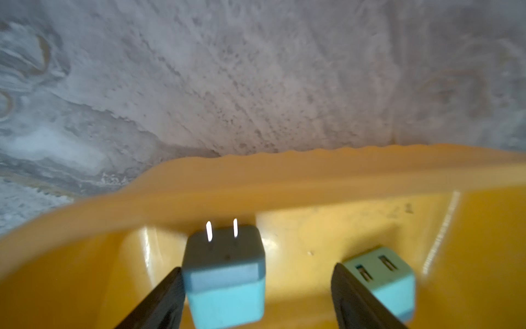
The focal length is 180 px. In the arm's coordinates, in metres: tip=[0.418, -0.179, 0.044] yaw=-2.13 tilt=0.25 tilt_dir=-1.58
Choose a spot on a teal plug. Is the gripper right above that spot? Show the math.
Teal plug: at (225, 281)
Going straight down, the gripper lands at: (258, 272)
Gap right in the picture ~ -0.017 m
Gap up in the picture ~ 0.002 m
Picture right, in the arm's axes = (cos(yaw), sin(yaw)) = (cos(-2.13), sin(-2.13)) = (-0.531, -0.848)
Picture up, in the arm's axes = (-sin(yaw), cos(yaw)) = (0.848, -0.531)
Move = gap right * picture right + gap up * picture up = -0.017 * (-0.531, -0.848) + 0.002 * (0.848, -0.531) = (0.011, 0.013) m
New position = tip + move = (0.418, -0.179) + (0.011, 0.013) = (0.429, -0.166) m
Length of the move = sqrt(0.011**2 + 0.013**2) = 0.017 m
Lined up (within 0.02 m)? 0.017 < 0.02, so yes
